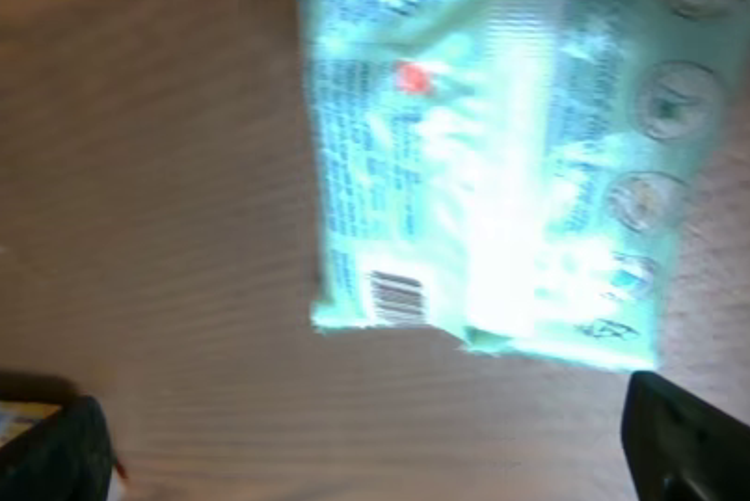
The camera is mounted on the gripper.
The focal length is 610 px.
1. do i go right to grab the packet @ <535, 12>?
yes
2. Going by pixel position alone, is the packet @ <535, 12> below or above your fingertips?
The packet @ <535, 12> appears above the fingertips in the image.
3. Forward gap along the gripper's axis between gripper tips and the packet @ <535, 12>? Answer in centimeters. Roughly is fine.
Projected onto the approach axis, the distance from the fingertips to the packet @ <535, 12> comes to 4 centimetres.
